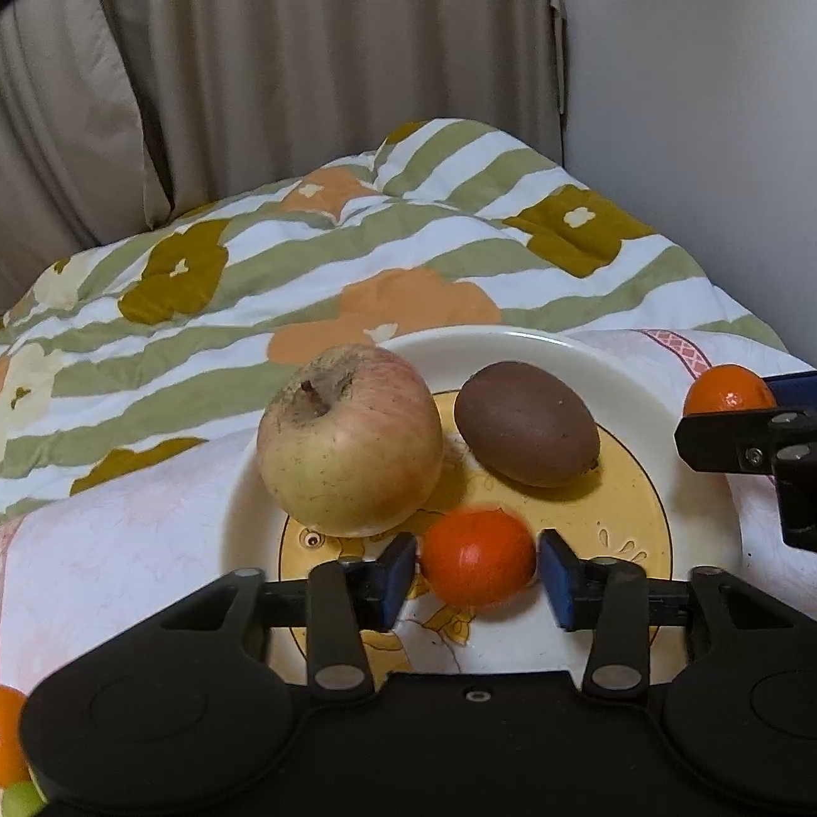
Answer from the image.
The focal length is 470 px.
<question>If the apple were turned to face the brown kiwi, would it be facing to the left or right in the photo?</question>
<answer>right</answer>
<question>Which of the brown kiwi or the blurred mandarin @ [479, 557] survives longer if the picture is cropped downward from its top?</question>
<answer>the blurred mandarin</answer>
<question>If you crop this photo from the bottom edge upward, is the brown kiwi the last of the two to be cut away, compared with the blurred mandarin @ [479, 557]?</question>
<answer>yes</answer>
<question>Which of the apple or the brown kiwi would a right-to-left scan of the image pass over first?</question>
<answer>the brown kiwi</answer>
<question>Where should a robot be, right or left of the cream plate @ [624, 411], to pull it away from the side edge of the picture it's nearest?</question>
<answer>left</answer>
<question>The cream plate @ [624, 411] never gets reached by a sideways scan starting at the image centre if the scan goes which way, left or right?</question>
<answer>left</answer>
